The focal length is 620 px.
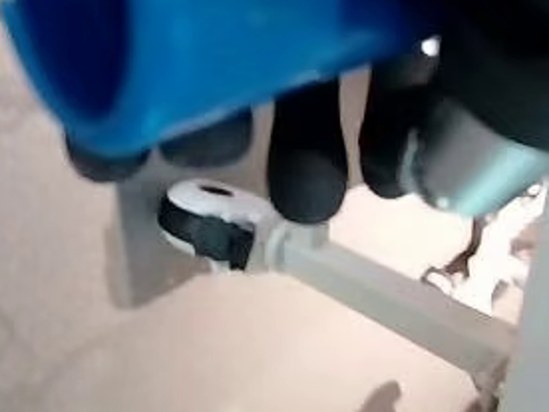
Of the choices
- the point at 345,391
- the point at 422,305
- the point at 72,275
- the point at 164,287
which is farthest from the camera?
the point at 345,391

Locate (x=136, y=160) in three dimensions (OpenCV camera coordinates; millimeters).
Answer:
(-25, -8, 113)

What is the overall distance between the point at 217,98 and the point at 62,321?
2.205 ft

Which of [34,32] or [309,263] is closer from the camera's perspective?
[34,32]

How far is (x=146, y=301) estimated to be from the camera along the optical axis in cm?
76.7

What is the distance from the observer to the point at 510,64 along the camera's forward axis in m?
0.07

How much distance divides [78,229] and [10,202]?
82 millimetres

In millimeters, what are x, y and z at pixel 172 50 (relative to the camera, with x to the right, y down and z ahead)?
(-11, -16, 66)

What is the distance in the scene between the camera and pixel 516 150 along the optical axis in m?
0.09

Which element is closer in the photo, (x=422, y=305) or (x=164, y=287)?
(x=422, y=305)

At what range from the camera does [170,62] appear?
0.07 metres

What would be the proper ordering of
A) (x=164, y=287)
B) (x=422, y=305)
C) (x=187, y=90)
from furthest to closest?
(x=164, y=287) → (x=422, y=305) → (x=187, y=90)

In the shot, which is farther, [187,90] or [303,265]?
[303,265]

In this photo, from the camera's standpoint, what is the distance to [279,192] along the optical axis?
0.414ft

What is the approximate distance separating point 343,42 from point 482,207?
0.04 meters

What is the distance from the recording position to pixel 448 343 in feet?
1.61

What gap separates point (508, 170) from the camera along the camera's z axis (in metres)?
0.09

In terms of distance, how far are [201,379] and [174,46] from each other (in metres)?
0.87

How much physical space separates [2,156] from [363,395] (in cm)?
88.3

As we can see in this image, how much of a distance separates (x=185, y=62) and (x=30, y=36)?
2.4 centimetres

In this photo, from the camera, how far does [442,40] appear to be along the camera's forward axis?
0.08m

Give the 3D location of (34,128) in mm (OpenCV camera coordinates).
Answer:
(-229, -74, 601)

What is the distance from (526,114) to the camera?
7.6 centimetres
